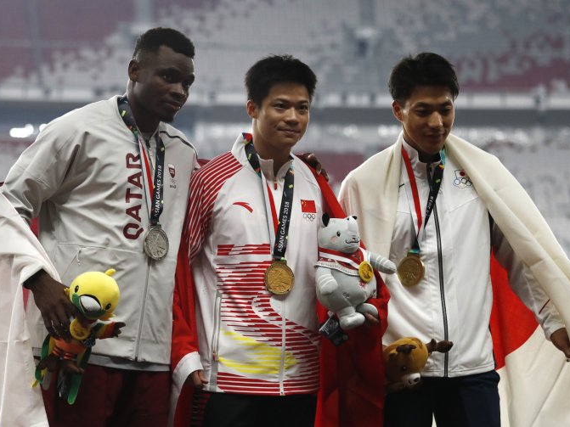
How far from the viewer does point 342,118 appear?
40.4 metres

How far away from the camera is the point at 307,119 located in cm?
463

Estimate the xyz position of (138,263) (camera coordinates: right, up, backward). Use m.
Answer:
(-0.44, -0.15, -4.45)

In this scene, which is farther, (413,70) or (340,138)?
(340,138)

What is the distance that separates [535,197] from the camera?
38.2 metres

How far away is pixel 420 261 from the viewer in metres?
4.69

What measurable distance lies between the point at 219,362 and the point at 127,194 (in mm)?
612

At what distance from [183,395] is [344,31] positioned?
129 feet

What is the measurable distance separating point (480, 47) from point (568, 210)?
25.5 ft

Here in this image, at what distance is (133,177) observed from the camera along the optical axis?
15.1 ft

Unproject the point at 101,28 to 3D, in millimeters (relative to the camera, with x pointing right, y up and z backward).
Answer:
(-5262, 5311, -42862)

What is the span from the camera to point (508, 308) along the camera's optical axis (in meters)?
5.36

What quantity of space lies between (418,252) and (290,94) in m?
0.65

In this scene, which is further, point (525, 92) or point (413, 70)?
point (525, 92)

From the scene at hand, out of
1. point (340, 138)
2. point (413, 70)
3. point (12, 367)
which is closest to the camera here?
point (12, 367)

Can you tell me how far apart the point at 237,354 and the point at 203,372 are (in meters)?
0.13

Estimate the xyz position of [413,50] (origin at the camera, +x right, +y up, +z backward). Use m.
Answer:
(3.59, 4.57, -41.88)

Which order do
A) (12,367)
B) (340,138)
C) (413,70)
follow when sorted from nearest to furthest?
(12,367), (413,70), (340,138)

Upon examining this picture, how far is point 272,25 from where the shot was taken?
4378 cm

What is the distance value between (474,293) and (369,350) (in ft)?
1.60

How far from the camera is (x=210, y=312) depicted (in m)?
4.45

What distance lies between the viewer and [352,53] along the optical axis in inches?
1671

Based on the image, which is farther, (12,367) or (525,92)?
(525,92)
